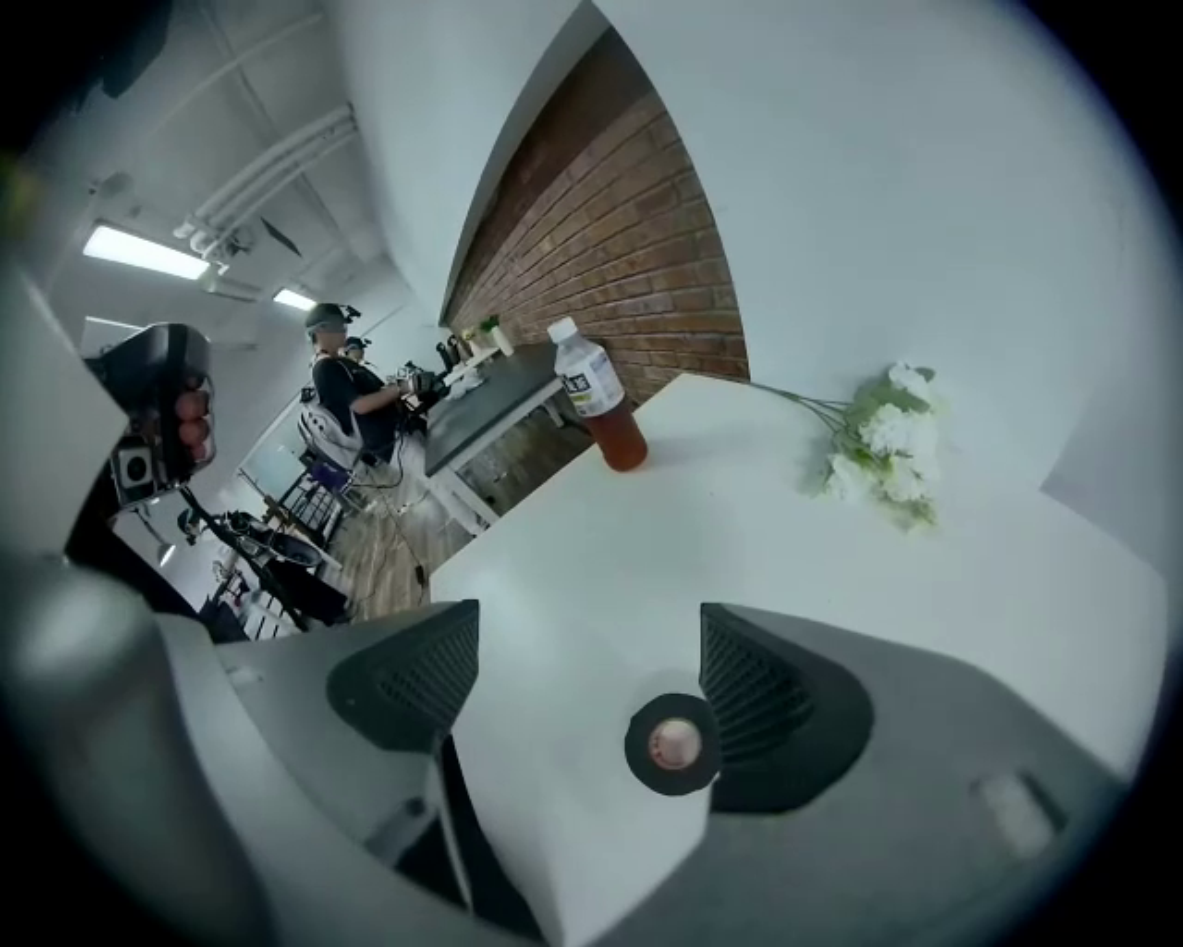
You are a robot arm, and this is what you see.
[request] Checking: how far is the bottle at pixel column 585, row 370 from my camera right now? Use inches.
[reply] 11.4
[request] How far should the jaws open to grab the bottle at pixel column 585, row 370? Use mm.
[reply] 58
